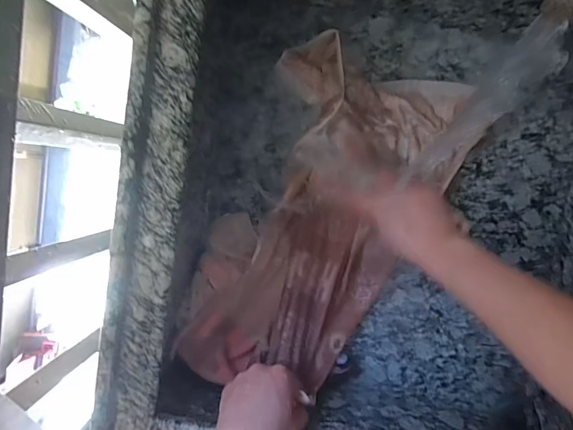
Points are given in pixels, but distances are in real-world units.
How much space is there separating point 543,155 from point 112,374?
1.873 feet

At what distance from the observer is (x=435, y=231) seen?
15.82 inches

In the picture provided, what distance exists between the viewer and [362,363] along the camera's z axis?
1.784 ft

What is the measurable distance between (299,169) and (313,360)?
24.3 cm

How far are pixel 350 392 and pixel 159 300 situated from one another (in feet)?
0.993

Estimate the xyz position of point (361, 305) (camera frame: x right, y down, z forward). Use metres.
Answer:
(0.102, 0.123, 0.523)

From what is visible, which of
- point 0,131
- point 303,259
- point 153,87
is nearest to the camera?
point 0,131

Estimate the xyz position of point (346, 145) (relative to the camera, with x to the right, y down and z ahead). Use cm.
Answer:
(7.6, -8.7, 48.2)

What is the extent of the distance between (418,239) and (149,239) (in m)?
0.278

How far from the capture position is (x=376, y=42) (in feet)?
1.641

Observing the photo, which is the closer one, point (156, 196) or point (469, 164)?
point (156, 196)

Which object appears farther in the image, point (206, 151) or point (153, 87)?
point (206, 151)

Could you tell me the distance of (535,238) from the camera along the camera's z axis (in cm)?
50.6

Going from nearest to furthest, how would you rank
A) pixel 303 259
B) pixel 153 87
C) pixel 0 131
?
pixel 0 131 → pixel 153 87 → pixel 303 259

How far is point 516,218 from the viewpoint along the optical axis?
19.89 inches

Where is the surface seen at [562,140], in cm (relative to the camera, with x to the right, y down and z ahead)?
(35.4, -9.6, 49.2)

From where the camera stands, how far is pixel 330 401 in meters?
0.497

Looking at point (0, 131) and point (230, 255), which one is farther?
point (230, 255)

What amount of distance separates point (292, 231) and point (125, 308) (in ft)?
0.735

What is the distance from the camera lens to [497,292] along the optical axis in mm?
343

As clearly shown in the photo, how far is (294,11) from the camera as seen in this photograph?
501mm

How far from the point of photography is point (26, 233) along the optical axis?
12.91 inches

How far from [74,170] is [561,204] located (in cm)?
58.6
